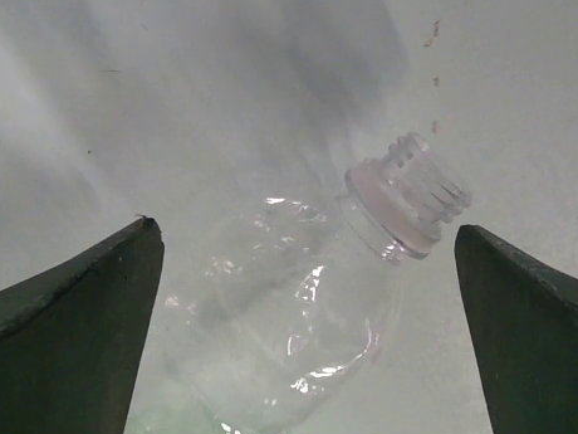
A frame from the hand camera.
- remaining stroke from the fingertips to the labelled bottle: 0.3 in
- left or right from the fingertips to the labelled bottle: Left
